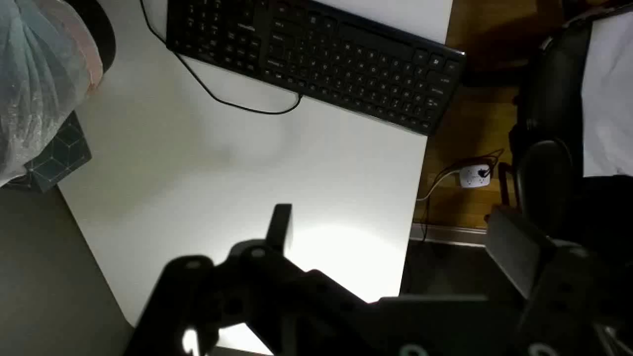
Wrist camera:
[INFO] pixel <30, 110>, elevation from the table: 212 mm
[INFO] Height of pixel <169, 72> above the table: 0 mm
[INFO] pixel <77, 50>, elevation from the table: 100 mm
